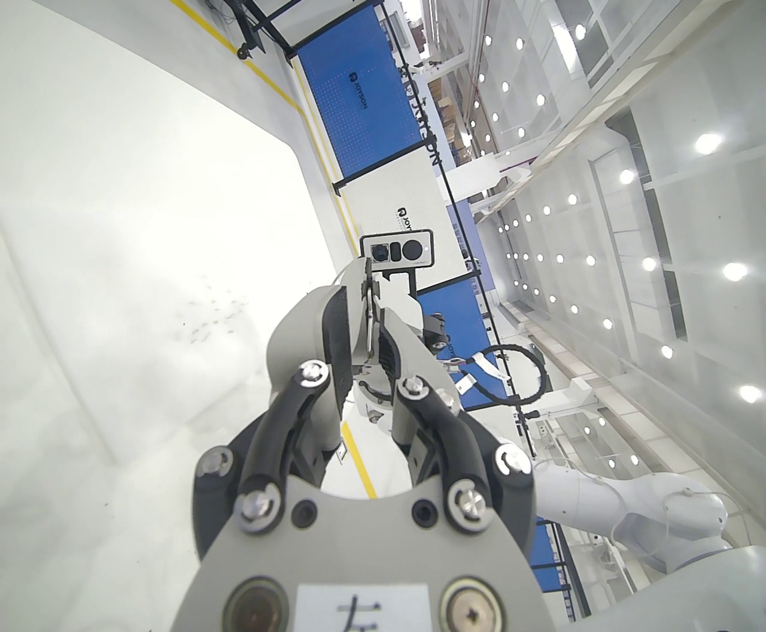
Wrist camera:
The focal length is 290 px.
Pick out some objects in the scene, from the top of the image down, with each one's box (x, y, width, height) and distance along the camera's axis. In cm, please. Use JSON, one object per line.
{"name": "blue partition panel", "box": [299, 7, 122, 170], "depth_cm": 275.8}
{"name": "white partition panel", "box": [343, 148, 124, 140], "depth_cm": 291.5}
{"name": "blue partition panel", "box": [418, 279, 89, 130], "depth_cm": 313.9}

